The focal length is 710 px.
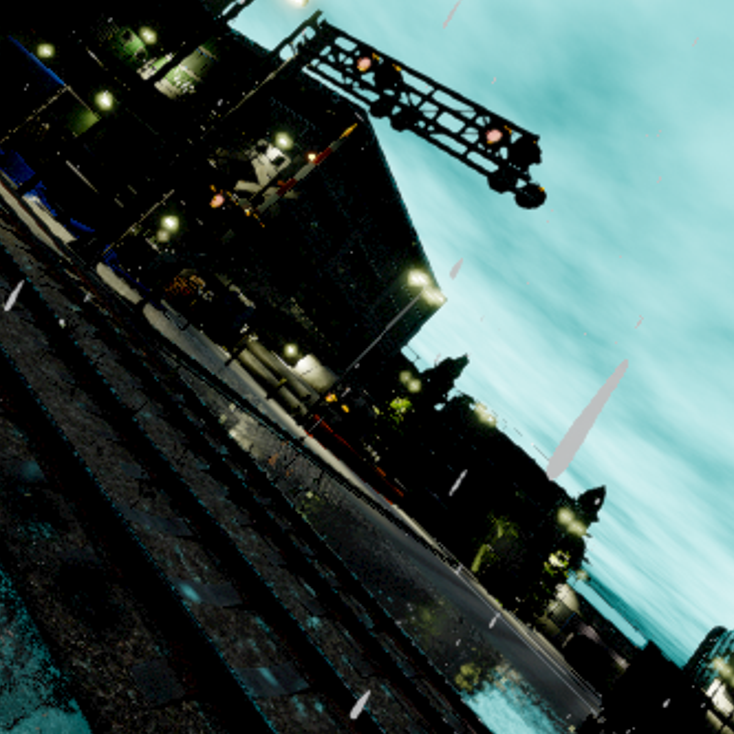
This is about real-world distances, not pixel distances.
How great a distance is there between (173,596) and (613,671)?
2930 inches

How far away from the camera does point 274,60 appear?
39858 millimetres

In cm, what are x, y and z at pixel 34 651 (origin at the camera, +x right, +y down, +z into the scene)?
(-166, 136, 393)

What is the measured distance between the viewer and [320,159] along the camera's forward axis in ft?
59.6

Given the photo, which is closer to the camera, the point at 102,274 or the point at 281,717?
the point at 281,717

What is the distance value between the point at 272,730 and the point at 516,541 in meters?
70.9

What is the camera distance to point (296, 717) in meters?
5.84

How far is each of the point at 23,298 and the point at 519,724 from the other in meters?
13.2

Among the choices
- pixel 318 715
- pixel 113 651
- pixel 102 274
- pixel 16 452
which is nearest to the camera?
pixel 113 651

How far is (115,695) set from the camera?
414 centimetres

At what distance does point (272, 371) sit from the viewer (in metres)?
43.0

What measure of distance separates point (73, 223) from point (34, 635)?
1968 centimetres

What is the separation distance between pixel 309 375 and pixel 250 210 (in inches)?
1202

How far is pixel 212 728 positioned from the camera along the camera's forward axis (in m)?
4.55

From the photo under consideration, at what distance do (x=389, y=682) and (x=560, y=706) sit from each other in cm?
2382

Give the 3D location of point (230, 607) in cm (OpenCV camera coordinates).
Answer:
(-115, 195, 655)

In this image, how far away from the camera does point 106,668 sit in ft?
14.0

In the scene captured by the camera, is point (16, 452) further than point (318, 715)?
No

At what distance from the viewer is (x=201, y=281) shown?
118 ft

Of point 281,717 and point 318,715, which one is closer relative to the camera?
point 281,717

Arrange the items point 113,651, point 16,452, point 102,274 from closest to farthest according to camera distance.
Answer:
1. point 113,651
2. point 16,452
3. point 102,274

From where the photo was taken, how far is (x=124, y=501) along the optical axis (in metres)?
6.54

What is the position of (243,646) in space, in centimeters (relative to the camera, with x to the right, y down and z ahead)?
(-96, 211, 610)
